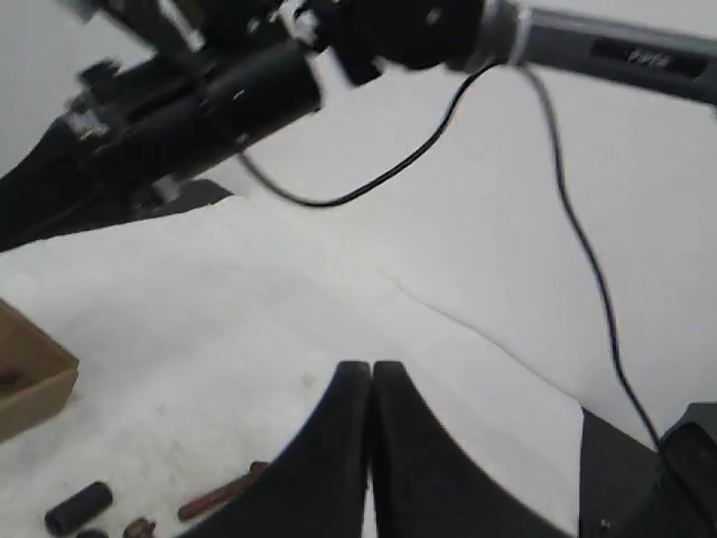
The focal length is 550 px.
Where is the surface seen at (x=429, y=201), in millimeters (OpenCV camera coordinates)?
(96, -60, 755)

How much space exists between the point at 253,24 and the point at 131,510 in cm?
28.3

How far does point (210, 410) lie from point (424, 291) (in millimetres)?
424

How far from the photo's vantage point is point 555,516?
500 mm

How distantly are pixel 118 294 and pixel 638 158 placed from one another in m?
0.574

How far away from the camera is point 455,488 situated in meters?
0.072

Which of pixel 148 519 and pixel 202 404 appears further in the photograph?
pixel 202 404

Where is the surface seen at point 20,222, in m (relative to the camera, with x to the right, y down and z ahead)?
(-0.156, -0.010, 0.257)

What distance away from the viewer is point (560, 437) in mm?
620

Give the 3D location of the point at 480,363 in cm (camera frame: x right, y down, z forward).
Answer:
(14.8, 14.6, 68.1)

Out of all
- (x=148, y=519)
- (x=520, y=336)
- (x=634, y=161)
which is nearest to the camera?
(x=148, y=519)

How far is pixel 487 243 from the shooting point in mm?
735

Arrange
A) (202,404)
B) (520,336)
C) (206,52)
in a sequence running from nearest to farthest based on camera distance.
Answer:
(206,52), (202,404), (520,336)

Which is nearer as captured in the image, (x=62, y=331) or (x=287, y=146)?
(x=62, y=331)

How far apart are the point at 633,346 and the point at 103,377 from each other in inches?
24.13

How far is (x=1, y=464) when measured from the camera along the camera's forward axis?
12.46 inches

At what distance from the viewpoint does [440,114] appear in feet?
2.332

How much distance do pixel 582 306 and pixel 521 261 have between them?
9.3 cm

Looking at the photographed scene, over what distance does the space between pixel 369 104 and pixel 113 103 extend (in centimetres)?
52.9

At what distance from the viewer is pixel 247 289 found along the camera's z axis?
1.928 ft

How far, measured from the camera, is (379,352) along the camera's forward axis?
600 mm

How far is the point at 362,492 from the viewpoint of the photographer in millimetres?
72

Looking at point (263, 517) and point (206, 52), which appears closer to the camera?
point (263, 517)
